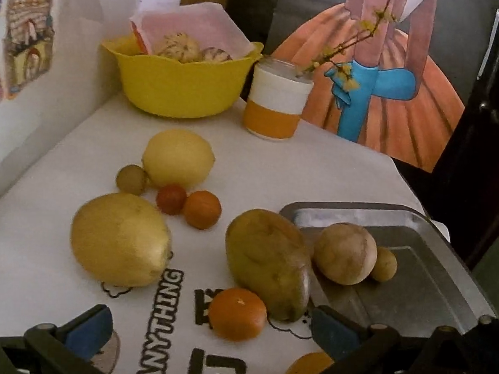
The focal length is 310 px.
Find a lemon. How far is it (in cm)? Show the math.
Position in the image: (177, 155)
Edge pixels: (143, 155), (214, 162)
Span in the image = √((214 − 143)² + (162 − 155)²) = 71 px
True span ≈ 6.1 cm
Depth = focal length × true span / span in the image = 310 × 6.1 / 71 = 26.6 cm
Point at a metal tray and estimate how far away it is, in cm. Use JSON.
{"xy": [432, 290], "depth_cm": 23.1}
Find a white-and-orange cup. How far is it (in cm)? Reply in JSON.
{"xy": [277, 96], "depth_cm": 36.1}
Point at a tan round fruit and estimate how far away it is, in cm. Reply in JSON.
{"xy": [346, 250], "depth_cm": 20.7}
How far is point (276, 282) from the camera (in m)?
0.172
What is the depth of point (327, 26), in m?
0.560
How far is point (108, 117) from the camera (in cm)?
36.7
